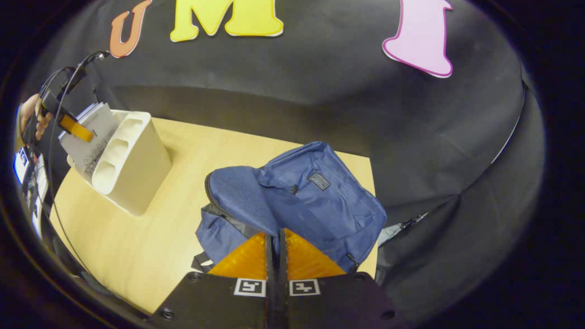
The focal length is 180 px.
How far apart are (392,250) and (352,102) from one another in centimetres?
70.4

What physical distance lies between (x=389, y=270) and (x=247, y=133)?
0.821m

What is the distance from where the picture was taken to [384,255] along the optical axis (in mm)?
667

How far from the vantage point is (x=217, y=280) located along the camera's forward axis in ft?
0.207

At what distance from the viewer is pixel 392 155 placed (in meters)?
0.441

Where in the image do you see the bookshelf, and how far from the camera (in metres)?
(138, 173), 0.289 metres

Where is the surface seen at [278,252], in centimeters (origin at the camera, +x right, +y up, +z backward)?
(-0.8, -6.6, -10.9)

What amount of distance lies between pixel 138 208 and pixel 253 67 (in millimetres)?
461

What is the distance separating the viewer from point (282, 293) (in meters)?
0.064

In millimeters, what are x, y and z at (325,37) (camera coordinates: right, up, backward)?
(74, 280, -273)

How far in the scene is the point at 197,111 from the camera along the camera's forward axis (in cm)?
50.4

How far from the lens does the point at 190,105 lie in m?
0.488

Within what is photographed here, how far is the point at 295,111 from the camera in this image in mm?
432

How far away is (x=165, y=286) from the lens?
0.740 ft

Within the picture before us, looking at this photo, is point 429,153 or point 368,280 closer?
point 368,280

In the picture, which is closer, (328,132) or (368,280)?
(368,280)

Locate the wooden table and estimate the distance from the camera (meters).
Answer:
[143, 239], 0.284 meters

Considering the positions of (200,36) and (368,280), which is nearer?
(368,280)

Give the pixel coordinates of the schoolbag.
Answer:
(310, 200)

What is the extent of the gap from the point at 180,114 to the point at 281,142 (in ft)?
1.225
